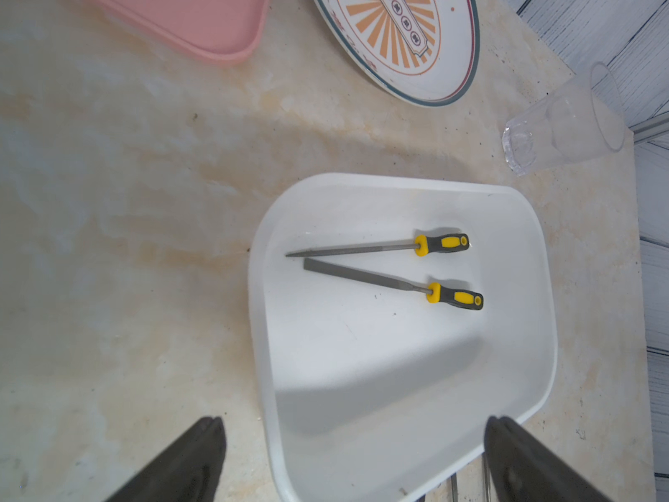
Q: Which one is farther, camera-wise: point (x=645, y=207) or point (x=282, y=154)?
[A] point (x=645, y=207)
[B] point (x=282, y=154)
A: A
Q: Q: distance between point (x=448, y=191) and point (x=540, y=132)?
[A] 61 millimeters
[B] 105 millimeters
[C] 314 millimeters
[D] 182 millimeters
A: D
Q: How far away from the viewer does point (x=468, y=322) sit?
[A] 179 millimeters
[B] 121 millimeters
[C] 265 millimeters
A: C
Q: Tell me how far into the scene point (x=221, y=464) sits, measured from the camera.
[A] 19 millimeters
[B] 55 millimeters
[C] 92 millimeters
[D] 33 millimeters
A: C
